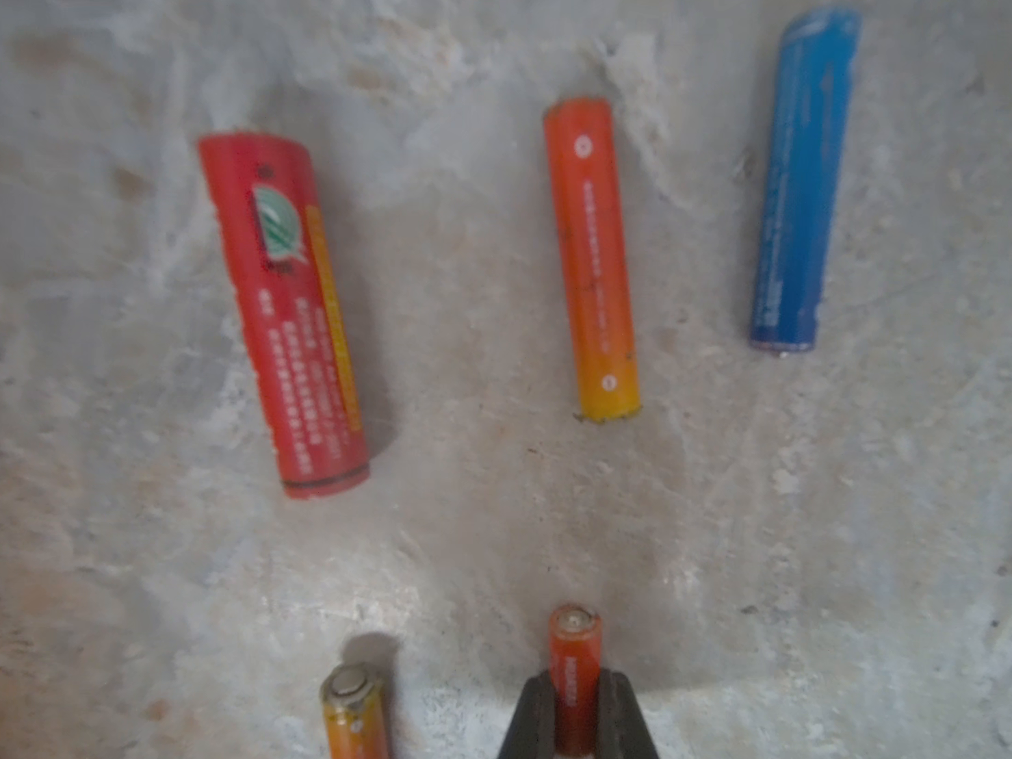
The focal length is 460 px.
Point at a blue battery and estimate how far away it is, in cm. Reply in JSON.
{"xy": [819, 43], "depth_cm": 6.5}
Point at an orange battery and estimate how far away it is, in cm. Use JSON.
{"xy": [586, 165], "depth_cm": 6.7}
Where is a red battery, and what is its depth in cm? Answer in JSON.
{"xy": [258, 165], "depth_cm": 6.3}
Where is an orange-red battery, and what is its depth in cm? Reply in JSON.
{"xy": [573, 625], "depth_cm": 9.1}
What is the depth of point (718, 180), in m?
0.08
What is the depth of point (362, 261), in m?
0.08
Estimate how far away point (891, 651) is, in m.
0.10
